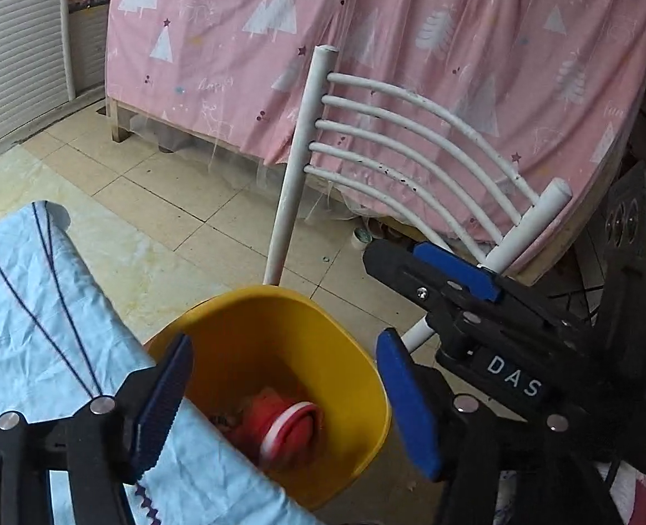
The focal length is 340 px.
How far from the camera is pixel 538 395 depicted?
3.81 inches

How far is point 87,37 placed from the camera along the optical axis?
1329 mm

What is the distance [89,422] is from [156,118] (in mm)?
1492

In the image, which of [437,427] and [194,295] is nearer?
[437,427]

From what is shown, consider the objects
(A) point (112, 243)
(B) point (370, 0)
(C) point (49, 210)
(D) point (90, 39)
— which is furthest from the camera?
(D) point (90, 39)

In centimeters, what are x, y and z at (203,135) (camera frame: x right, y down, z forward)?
(-45.8, -49.9, 121.4)

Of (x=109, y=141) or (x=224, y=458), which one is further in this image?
(x=109, y=141)

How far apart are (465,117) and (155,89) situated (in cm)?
118.7

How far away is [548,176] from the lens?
3.077 ft

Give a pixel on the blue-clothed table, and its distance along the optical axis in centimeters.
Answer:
(20, 308), 16.0 centimeters

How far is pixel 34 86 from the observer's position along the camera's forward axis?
1161 mm

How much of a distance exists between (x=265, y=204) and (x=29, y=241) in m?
1.240

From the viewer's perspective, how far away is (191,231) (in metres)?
1.214

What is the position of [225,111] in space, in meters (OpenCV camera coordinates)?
(-0.348, -0.558, 1.130)

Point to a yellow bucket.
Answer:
[334,330]

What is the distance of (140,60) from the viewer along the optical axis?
42.24 inches

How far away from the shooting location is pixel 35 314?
162mm

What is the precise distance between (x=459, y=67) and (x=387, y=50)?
24.0 centimetres

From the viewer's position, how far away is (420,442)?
0.077 m
